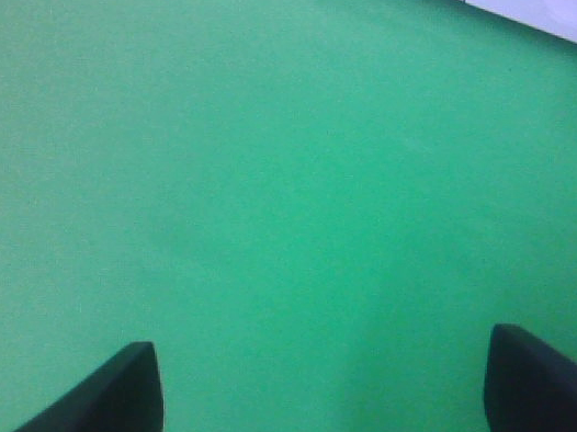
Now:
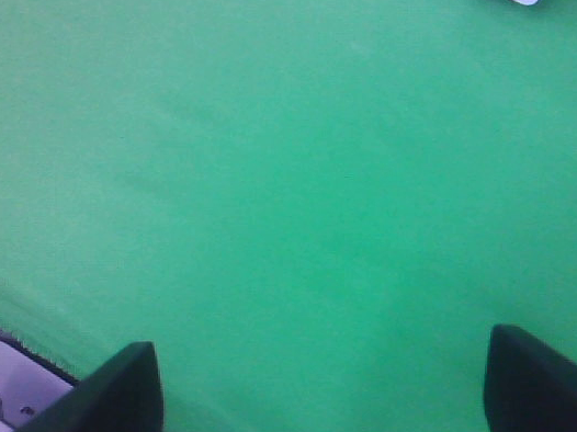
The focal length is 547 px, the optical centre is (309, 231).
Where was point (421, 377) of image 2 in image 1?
out of view
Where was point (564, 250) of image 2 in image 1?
out of view
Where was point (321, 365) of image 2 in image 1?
out of view
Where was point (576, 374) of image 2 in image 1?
on the gripper
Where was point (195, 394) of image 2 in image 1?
out of view
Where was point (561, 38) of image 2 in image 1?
out of view
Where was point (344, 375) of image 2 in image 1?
out of view
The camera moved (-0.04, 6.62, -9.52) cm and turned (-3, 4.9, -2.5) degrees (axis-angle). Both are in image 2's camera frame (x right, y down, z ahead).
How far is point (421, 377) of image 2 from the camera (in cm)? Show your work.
In image 1: out of view, so can't triangulate
Depth by eye ≈ 32.2 cm
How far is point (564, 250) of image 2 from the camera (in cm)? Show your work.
In image 1: out of view, so can't triangulate
Depth by eye ≈ 33.3 cm
